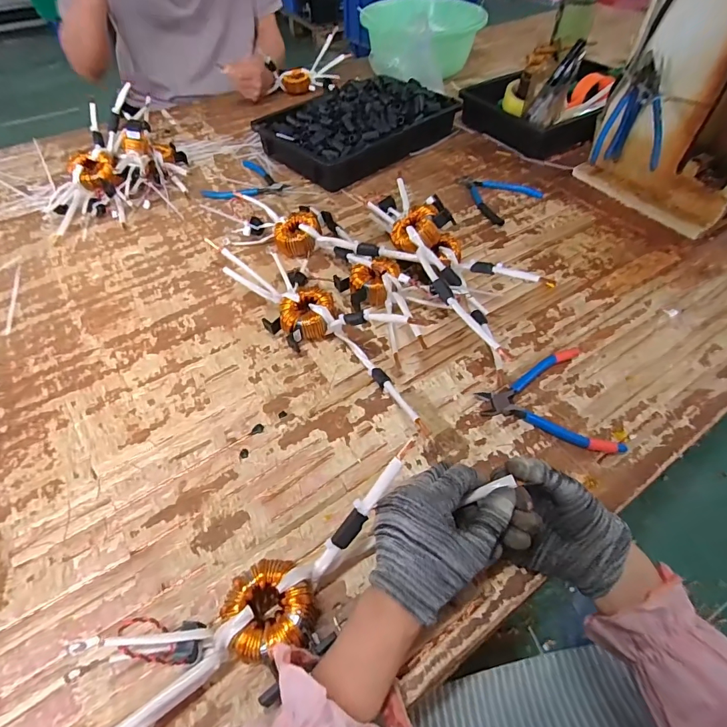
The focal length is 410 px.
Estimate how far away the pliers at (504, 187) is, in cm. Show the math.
Edge pixels: (459, 182), (545, 195)
Actual size across the line of sight ~ 15.5 cm
Size in the image = sqrt((545 - 459)**2 + (195 - 182)**2) = 87 px
Distance from the camera = focal length * actual size / size in the image = 410 * 15.5 / 87 = 73.0 cm
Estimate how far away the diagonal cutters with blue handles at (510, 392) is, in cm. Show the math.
Edge pixels: (562, 349), (614, 454)
Actual size across the line of sight ~ 13.1 cm
Size in the image = sqrt((614 - 562)**2 + (454 - 349)**2) = 117 px
Distance from the camera = focal length * actual size / size in the image = 410 * 13.1 / 117 = 45.9 cm
